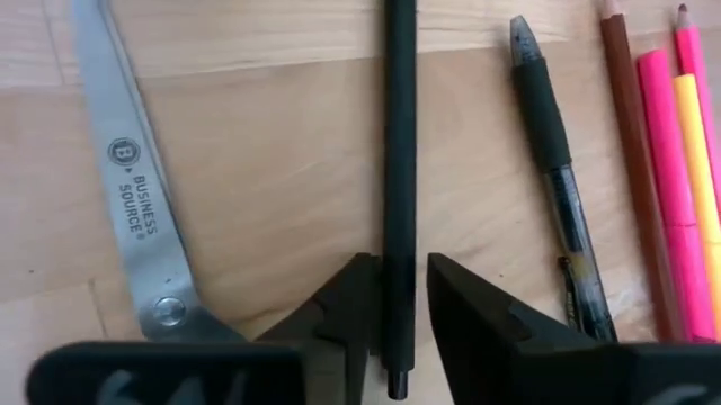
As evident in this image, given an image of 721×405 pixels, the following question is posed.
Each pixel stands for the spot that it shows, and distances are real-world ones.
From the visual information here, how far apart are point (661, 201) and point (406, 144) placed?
11.0 centimetres

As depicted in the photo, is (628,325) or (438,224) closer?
(438,224)

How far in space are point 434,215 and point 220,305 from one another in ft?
0.19

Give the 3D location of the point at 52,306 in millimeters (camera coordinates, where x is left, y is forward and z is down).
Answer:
(60, 71, 20)

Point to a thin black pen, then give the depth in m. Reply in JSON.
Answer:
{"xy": [399, 169], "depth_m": 0.092}

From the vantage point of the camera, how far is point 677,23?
0.441 feet

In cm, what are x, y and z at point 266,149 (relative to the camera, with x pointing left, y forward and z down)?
(2.2, 8.4, -1.2)

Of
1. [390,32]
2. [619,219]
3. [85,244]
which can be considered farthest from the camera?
[619,219]

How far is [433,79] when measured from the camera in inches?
3.87

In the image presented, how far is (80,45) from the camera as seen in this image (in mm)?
70

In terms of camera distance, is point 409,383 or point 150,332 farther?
point 409,383

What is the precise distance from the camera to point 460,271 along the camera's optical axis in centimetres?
8.8

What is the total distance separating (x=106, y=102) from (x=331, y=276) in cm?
6.0

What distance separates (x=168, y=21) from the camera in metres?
0.08

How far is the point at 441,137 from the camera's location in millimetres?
100

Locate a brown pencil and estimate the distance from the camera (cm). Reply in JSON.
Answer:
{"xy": [629, 146], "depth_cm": 12.6}

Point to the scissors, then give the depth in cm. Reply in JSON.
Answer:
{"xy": [128, 203], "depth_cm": 7.2}

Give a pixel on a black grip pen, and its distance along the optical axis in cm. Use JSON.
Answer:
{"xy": [554, 169], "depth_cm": 11.2}

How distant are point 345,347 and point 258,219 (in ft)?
0.12

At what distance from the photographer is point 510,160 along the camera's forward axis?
0.361ft

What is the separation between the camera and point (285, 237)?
86 millimetres
